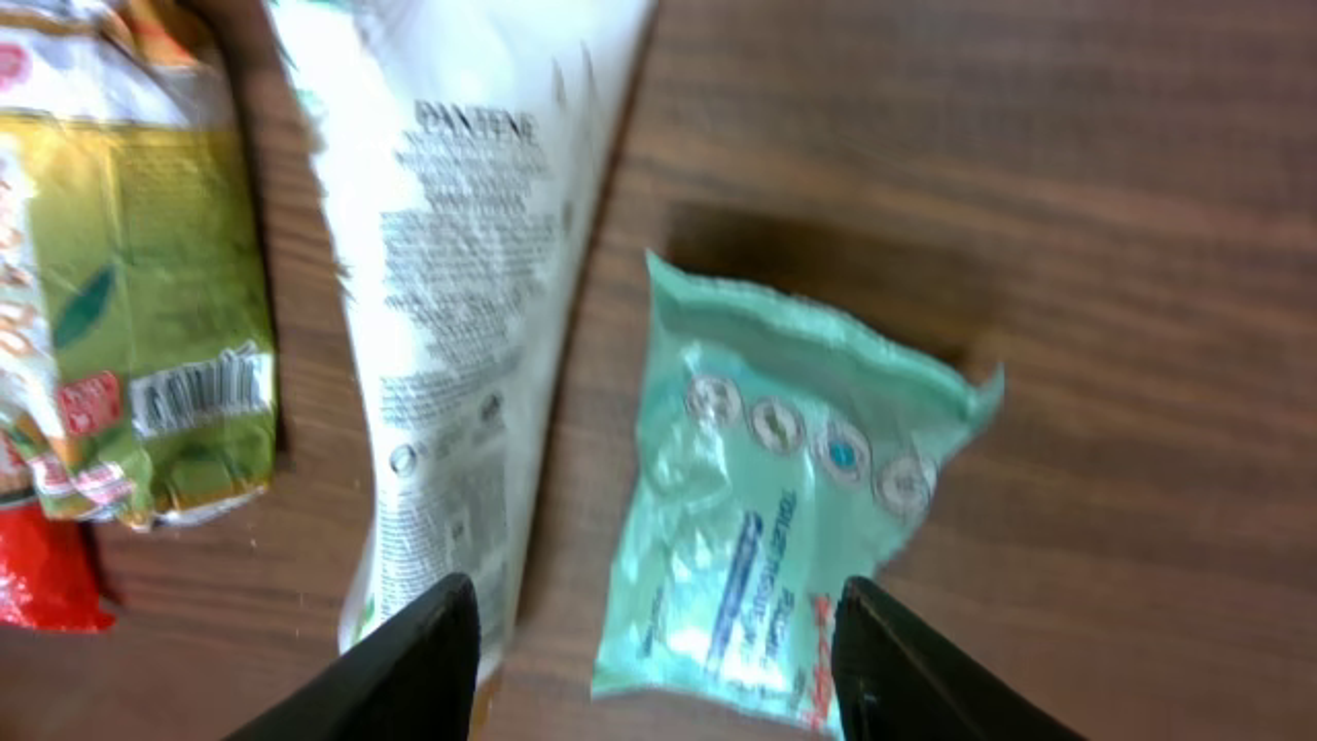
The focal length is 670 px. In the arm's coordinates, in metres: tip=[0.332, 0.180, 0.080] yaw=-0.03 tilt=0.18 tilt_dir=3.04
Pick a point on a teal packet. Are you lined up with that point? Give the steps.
Teal packet: pixel (803, 425)
Spot straight below the gripper: (697, 431)
Gap right in the picture: about 0.023 m
Gap up in the picture: about 0.003 m
Picture right, in the arm's axes = (cos(yaw), sin(yaw)) = (cos(-0.03), sin(-0.03)) = (1.000, -0.030)
Picture up, in the arm's axes = (-sin(yaw), cos(yaw)) = (0.030, 1.000)
Move = gap right * picture right + gap up * picture up = 0.023 * (1.000, -0.030) + 0.003 * (0.030, 1.000) = (0.023, 0.002) m
New position = tip + move = (0.332, 0.180) + (0.023, 0.002) = (0.355, 0.182) m
Distance to move = sqrt(0.023^2 + 0.002^2) = 0.023 m
Lined up (within 0.02 m)? 0.023 >= 0.02, so no
